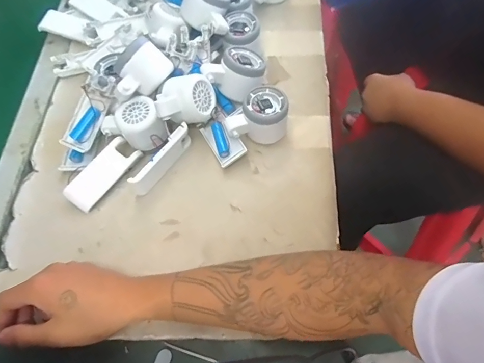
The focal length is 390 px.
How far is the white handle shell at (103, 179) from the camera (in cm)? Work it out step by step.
Endpoints: (124, 141), (67, 200)
Actual size ≈ 10.5 cm
Size in pixels = √((124 - 67)² + (200 - 141)²) = 82 px
Distance = focal length · actual size / size in pixels = 390 · 10.5 / 82 = 49.9 cm
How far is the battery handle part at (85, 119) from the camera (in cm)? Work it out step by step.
Endpoints: (98, 98), (73, 149)
Actual size ≈ 7.4 cm
Size in pixels = √((98 - 73)² + (149 - 98)²) = 57 px
Distance = focal length · actual size / size in pixels = 390 · 7.4 / 57 = 50.6 cm
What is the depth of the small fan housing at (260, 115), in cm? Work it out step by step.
Endpoints: (224, 119), (287, 119)
Actual size ≈ 8.3 cm
Size in pixels = 287 - 224 = 63 px
Distance = focal length · actual size / size in pixels = 390 · 8.3 / 63 = 51.4 cm
